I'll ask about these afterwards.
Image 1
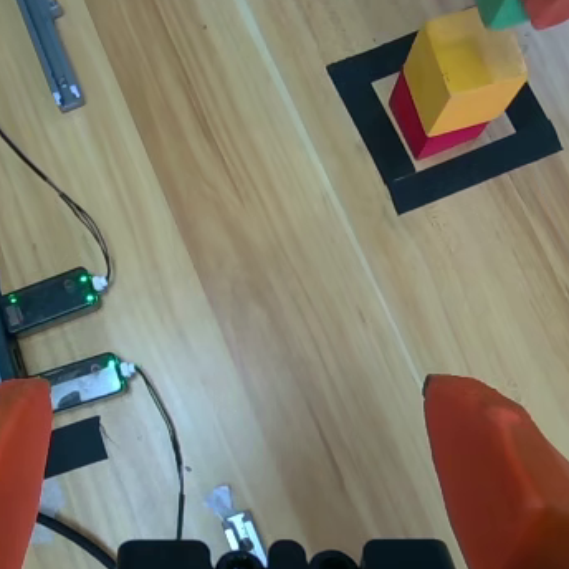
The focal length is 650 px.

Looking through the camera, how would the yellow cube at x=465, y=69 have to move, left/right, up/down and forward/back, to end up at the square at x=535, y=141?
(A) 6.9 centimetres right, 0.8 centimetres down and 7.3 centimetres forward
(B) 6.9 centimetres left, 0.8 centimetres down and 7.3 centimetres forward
(A) 6.9 centimetres right, 0.8 centimetres down and 7.3 centimetres forward
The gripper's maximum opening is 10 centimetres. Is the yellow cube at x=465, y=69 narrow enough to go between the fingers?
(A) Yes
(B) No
(A) Yes
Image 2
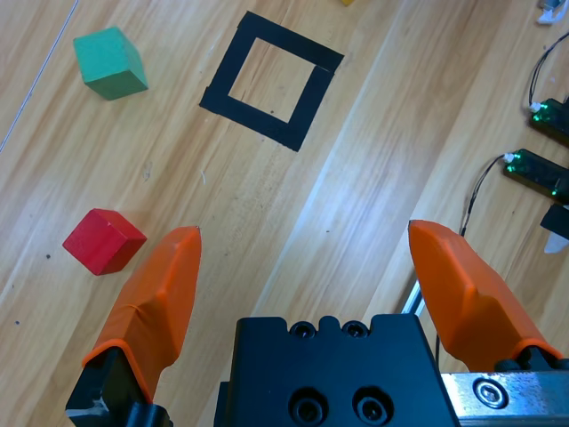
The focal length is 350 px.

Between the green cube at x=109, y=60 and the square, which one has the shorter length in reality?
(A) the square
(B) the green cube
(B) the green cube
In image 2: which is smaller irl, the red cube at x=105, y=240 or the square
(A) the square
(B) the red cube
(B) the red cube
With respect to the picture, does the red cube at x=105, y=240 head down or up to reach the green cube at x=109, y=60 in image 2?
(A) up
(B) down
(A) up
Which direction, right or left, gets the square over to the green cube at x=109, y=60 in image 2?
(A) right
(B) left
(B) left
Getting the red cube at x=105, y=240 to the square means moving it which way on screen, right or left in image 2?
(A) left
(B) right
(B) right
